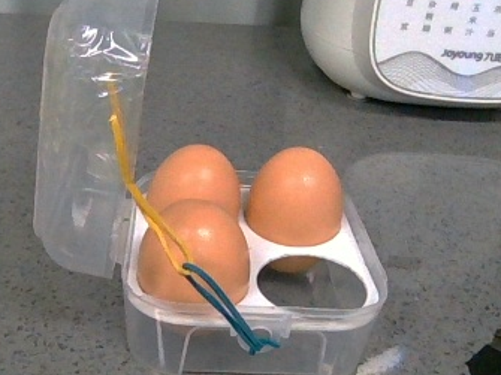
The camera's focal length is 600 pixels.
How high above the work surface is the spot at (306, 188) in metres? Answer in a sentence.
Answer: It's 0.056 m up.
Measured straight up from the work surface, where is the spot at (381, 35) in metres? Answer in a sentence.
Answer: Its height is 0.066 m.
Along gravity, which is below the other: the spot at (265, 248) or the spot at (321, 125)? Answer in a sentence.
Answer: It's the spot at (321, 125).
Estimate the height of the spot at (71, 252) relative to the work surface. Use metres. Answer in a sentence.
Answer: Its height is 0.055 m.
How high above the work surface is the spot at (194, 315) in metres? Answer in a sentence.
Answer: Its height is 0.035 m.
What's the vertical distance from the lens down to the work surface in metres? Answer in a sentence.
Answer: The camera is at 0.174 m.
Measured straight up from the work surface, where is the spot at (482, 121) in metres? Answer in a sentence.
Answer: It's 0.000 m up.
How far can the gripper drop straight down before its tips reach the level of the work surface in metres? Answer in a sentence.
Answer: I'd estimate 0.102 m.
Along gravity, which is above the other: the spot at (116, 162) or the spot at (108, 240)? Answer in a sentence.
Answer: It's the spot at (116, 162).
